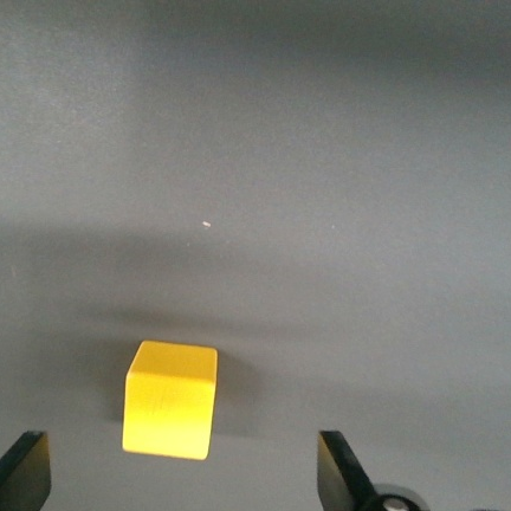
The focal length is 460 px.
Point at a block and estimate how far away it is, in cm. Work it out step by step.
Location: (168, 399)
Edges: (163, 455), (175, 343)
Apparent span = √((175 - 163)² + (455 - 343)²) = 113 px
Actual span ≈ 6.7 cm
Depth = focal length · actual span / apparent span = 460 · 6.7 / 113 = 27.3 cm
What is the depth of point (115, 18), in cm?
25.4
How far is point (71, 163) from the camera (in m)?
0.273
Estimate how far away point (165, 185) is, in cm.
27.4
